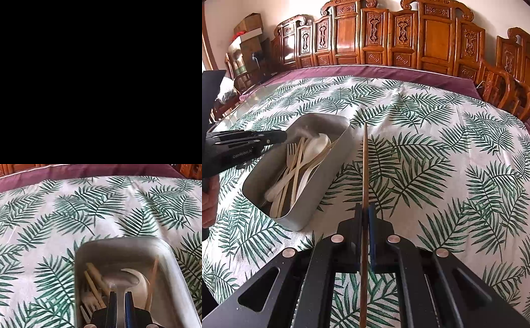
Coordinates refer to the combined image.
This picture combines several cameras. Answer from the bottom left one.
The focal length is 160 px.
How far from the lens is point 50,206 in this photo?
37.3cm

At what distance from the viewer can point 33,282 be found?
23.1 centimetres

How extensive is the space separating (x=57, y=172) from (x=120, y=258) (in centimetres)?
80.2

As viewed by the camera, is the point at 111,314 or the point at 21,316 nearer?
the point at 111,314

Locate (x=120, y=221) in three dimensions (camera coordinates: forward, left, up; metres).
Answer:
(0.317, -0.037, 0.048)

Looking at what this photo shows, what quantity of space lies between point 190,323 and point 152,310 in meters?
0.056

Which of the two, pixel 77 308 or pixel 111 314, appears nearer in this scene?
pixel 111 314

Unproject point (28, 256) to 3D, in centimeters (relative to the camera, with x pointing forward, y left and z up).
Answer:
(26.8, 12.8, -1.6)

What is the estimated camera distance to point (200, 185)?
1.501ft

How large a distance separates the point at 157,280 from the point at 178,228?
14.3cm

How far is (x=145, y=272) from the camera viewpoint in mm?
215

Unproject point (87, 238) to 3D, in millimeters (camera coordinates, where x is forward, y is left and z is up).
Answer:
(288, 24, 14)

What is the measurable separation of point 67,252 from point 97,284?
9.6cm

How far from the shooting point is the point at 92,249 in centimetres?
20.9

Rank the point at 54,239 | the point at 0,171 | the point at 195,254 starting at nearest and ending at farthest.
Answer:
the point at 195,254, the point at 54,239, the point at 0,171

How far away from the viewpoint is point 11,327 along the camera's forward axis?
0.180 m

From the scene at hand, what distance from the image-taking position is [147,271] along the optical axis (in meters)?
0.216

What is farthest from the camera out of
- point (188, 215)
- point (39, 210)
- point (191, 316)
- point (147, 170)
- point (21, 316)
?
point (147, 170)

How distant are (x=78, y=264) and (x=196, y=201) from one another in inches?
14.80

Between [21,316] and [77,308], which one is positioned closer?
[77,308]

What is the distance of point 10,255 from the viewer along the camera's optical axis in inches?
10.67

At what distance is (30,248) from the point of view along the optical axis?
281 millimetres

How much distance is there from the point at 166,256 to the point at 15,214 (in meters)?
0.358
